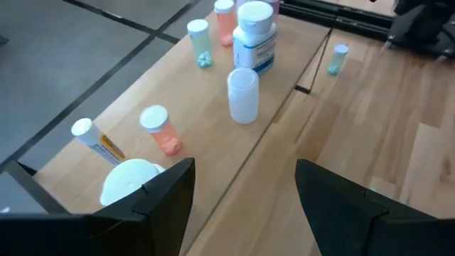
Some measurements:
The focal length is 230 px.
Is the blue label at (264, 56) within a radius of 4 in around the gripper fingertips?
no
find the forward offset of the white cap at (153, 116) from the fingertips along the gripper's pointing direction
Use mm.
109 mm
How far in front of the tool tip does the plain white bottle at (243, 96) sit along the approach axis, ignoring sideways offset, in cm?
13.6 cm
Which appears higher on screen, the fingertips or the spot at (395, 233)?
the fingertips
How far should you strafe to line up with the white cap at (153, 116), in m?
left by 0.081 m
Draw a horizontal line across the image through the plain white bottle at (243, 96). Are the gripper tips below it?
yes
